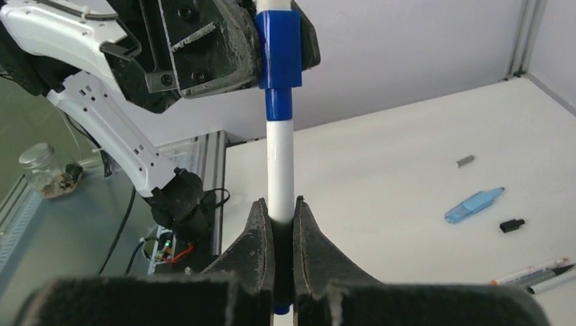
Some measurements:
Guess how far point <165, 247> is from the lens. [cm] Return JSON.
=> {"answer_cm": 62.7}
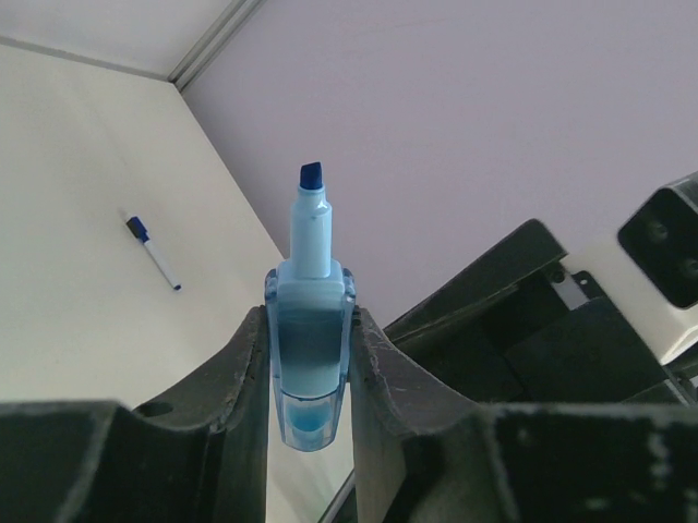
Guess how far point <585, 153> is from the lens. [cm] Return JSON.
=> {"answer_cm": 67.8}
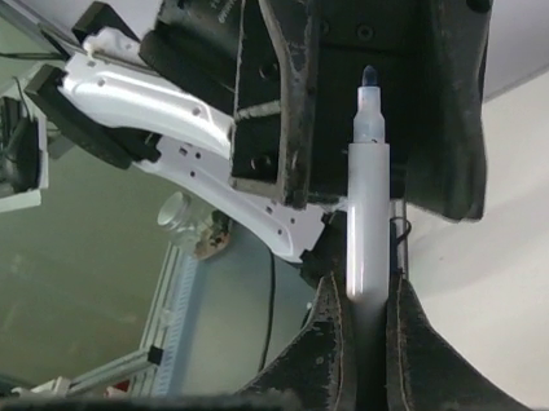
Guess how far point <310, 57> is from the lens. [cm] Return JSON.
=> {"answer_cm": 14.0}
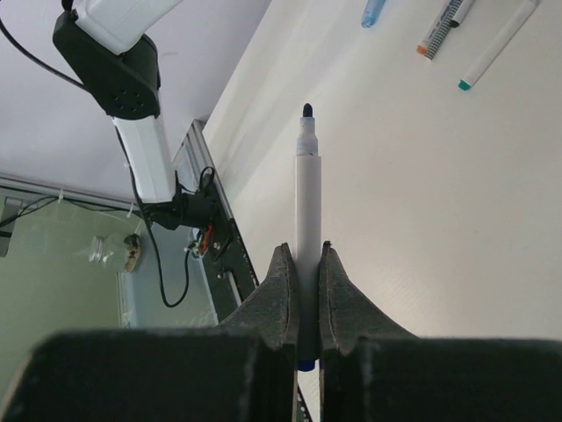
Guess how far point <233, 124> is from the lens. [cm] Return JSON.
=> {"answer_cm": 78.5}
